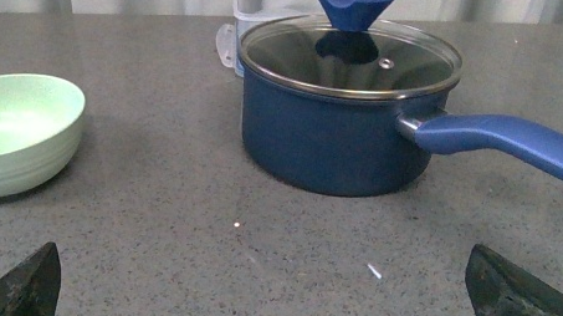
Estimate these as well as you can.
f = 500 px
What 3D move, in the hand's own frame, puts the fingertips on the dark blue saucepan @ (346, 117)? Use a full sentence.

Measured from the fingertips in the gripper's frame, the dark blue saucepan @ (346, 117) lies 3.2 in to the right, 3.2 in down and 8.7 in forward.

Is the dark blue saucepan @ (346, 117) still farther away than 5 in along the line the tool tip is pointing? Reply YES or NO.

YES

